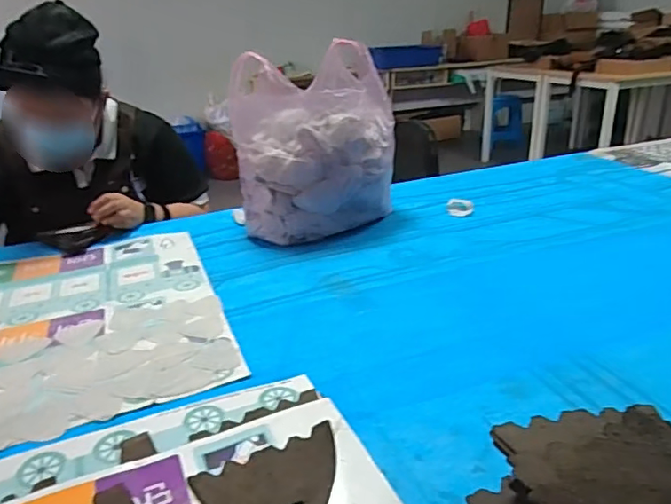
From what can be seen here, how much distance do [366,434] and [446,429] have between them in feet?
0.260

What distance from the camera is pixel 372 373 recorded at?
0.611 metres

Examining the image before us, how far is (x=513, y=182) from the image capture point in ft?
4.119

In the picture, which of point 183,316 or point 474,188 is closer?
point 183,316

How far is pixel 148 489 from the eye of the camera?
460 mm

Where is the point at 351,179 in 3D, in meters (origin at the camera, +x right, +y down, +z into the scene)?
(0.029, -0.128, 0.946)

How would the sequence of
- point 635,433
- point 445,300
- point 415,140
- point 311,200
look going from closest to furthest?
point 635,433 < point 445,300 < point 311,200 < point 415,140

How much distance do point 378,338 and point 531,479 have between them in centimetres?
31.9

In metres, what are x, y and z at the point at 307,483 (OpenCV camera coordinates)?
(-0.024, 0.198, 0.457)

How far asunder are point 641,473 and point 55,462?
0.483 metres

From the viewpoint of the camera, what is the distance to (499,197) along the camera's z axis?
114.2cm

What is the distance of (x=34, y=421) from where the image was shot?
556 millimetres

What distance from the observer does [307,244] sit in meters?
0.957

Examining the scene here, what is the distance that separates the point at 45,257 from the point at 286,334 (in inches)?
20.83

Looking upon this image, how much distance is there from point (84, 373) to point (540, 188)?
974mm

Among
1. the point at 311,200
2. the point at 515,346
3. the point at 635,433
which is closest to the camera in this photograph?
the point at 635,433

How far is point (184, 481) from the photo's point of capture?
0.467m

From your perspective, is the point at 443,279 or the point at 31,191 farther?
the point at 31,191

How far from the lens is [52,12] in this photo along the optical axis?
0.980m

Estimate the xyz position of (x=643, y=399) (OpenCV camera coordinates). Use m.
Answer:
(0.315, 0.151, 0.545)

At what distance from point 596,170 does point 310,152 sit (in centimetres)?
76.2

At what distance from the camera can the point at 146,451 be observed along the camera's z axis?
0.501 meters

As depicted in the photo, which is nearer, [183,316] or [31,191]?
[183,316]
